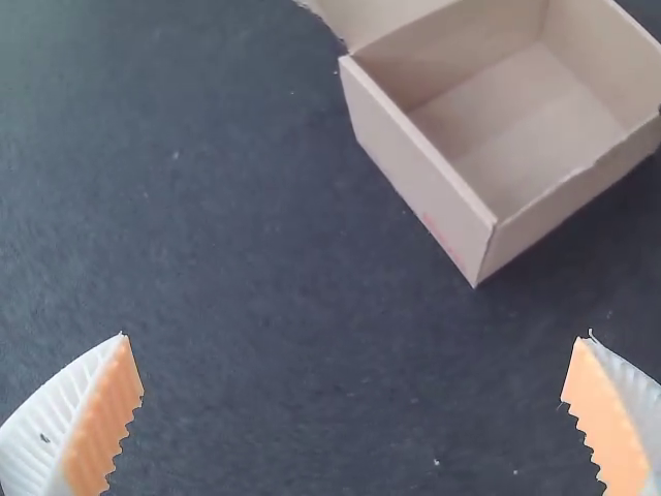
the box at 454,221 z distance from camera	28.8 cm
pixel 211,184 z distance from camera	37.2 cm
pixel 243,30 z distance from camera	42.1 cm
pixel 442,104 z distance from camera	37.2 cm
pixel 459,158 z distance from camera	35.8 cm
